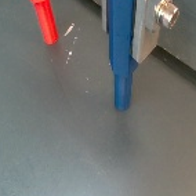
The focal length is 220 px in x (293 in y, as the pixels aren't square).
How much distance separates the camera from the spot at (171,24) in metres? roughly 0.11 metres
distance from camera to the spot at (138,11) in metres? roughly 0.12 metres
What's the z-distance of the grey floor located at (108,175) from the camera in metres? roughly 0.18 metres
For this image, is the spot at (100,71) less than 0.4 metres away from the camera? yep
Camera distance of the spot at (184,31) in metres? roughly 0.20 metres
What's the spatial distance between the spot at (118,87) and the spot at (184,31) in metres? roughly 0.08 metres
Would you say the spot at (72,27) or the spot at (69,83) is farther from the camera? the spot at (72,27)
